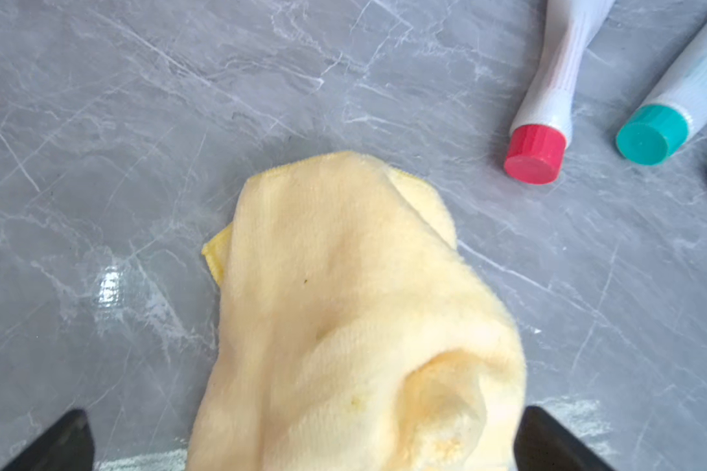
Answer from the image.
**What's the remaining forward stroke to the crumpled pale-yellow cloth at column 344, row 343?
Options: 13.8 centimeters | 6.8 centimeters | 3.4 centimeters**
6.8 centimeters

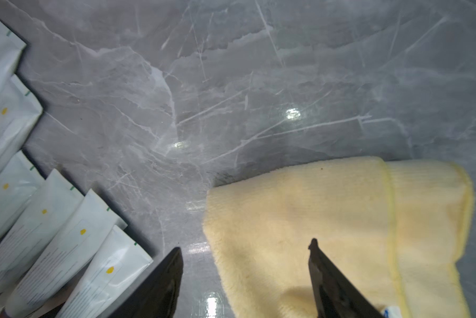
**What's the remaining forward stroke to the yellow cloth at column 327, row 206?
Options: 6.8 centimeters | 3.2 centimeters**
3.2 centimeters

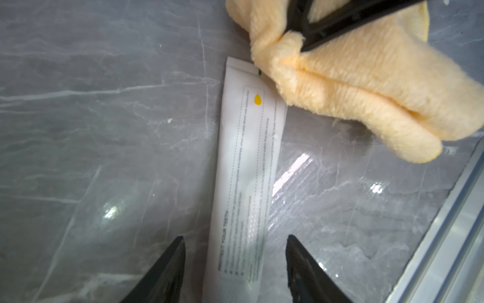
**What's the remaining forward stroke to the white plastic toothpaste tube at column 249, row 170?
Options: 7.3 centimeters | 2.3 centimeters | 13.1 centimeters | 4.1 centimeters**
2.3 centimeters

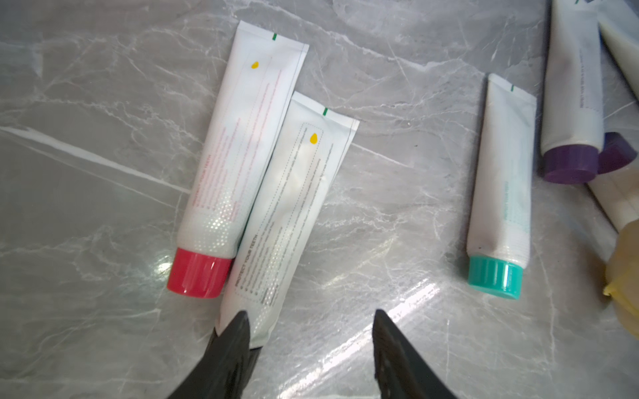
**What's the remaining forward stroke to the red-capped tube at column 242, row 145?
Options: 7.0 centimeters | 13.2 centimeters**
7.0 centimeters

